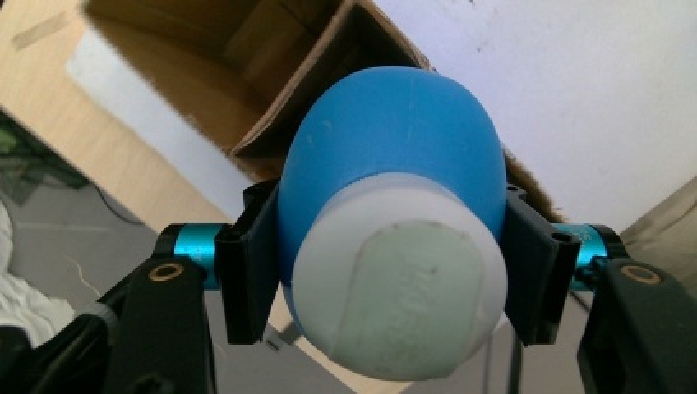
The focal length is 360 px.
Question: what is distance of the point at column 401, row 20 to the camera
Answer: 30.3 cm from the camera.

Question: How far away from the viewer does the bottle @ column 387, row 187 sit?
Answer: Approximately 6.5 cm.

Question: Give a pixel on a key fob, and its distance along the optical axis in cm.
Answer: I'd need a view that shows the key fob, and this one doesn't.

